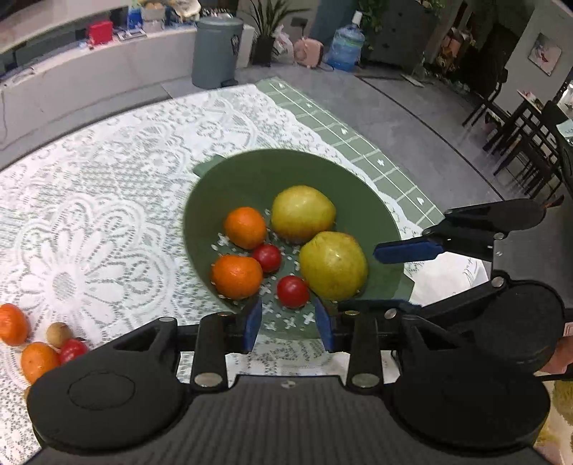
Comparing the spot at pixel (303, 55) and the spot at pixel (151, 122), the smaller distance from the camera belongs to the spot at pixel (151, 122).
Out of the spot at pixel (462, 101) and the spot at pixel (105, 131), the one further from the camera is the spot at pixel (462, 101).
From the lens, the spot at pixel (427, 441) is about 37 mm away.
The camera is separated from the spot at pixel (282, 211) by 269 mm.
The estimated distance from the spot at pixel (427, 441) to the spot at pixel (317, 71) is 2227 mm.
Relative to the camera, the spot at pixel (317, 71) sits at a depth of 1790 mm.
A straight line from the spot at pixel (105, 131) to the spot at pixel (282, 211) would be 346 mm long.
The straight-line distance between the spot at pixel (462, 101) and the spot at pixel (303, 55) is 2922 mm.
